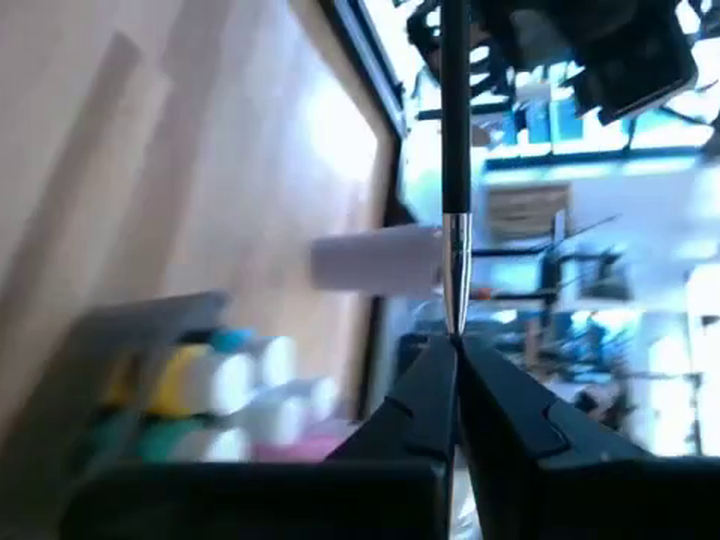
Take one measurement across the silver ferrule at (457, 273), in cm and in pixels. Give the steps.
True size ≈ 2.5 cm
Opposite edges: (457, 215), (457, 335)
Size in pixels = 335 - 215 = 120 px
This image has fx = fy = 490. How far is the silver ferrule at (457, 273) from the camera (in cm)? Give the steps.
Depth = focal length × true size / size in pixels = 490 × 2.5 / 120 = 10.2 cm
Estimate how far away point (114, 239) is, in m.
0.276
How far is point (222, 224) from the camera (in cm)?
36.3
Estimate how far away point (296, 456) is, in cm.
26.2
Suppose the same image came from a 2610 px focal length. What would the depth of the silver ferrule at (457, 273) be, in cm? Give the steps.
Depth = focal length × true size / size in pixels = 2610 × 2.5 / 120 = 54.4 cm
